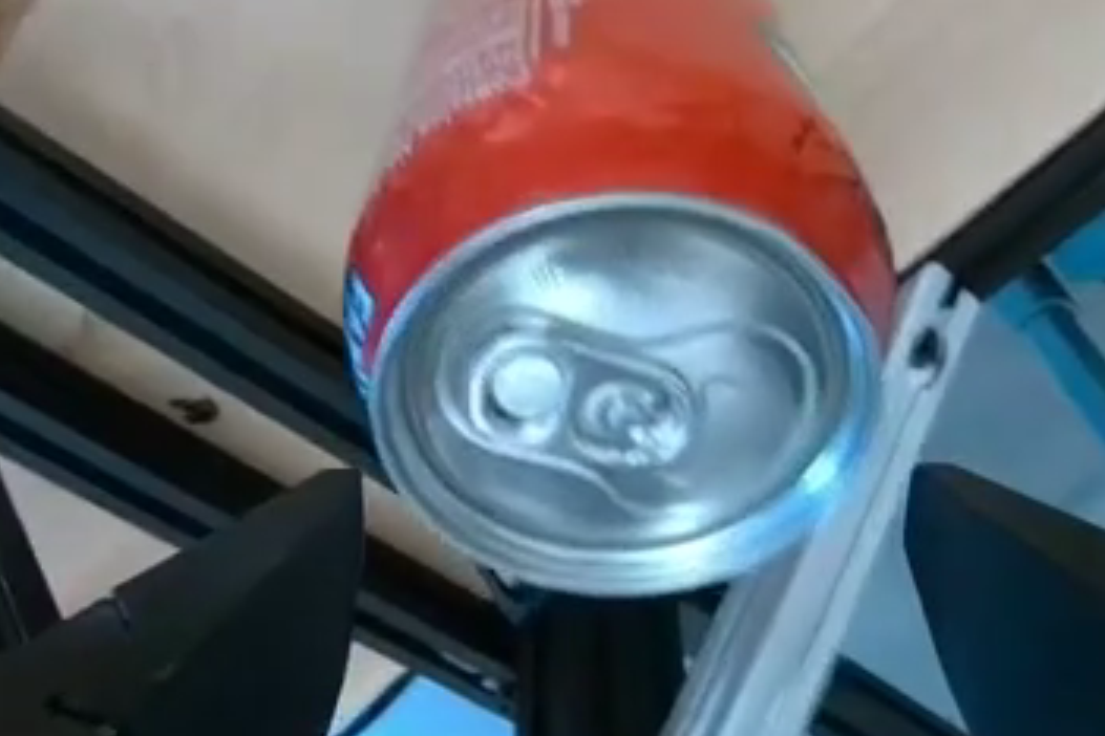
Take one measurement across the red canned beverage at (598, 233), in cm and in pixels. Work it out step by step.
True span ≈ 5.6 cm
Edge pixels: (389, 158), (883, 336)
Apparent span = √((883 - 389)² + (336 - 158)²) = 525 px
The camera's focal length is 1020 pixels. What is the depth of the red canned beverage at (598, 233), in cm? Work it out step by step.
Depth = focal length · true span / apparent span = 1020 · 5.6 / 525 = 10.9 cm
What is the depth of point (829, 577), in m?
0.223
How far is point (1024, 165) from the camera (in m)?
0.227
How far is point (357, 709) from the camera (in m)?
0.338
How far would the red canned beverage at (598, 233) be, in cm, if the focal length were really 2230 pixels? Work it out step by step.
Depth = focal length · true span / apparent span = 2230 · 5.6 / 525 = 23.8 cm
